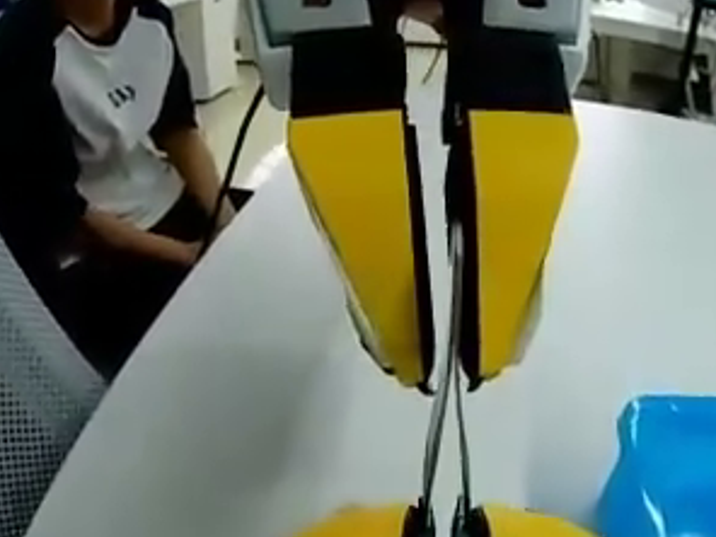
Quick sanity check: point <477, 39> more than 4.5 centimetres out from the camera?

Yes

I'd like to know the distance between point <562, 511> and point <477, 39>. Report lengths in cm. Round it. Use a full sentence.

The 3D distance between point <562, 511> and point <477, 39> comes to 17 centimetres.

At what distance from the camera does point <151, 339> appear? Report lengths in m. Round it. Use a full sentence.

Point <151, 339> has a depth from the camera of 0.26 metres.

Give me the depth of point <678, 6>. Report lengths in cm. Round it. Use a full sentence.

Relative to the camera, point <678, 6> sits at a depth of 303 centimetres.

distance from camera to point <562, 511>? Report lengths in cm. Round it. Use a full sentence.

The camera sees point <562, 511> at a depth of 17 centimetres.

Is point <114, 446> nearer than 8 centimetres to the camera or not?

No

